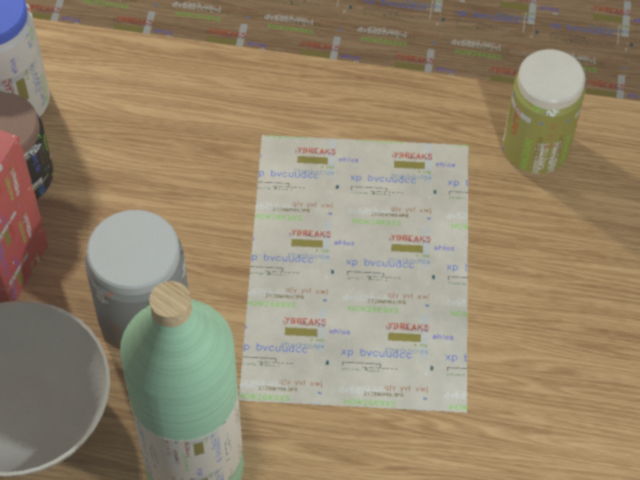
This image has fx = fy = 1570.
Input: So which is further, the bottle at 183,388 or pixel 455,267?
Output: Pixel 455,267.
Input: How far apart are the jar at 130,266 and the bottle at 183,388 in real space, point to point?
Output: 0.22 m.
Input: Can you tell how far the jar at 130,266 is from the camera?
Output: 1.38 m.
Input: Say how far pixel 502,234 is from pixel 576,120.
Output: 0.13 m.
Input: Give an estimate of the distance between pixel 293,327 and pixel 472,141.
Output: 0.28 m.
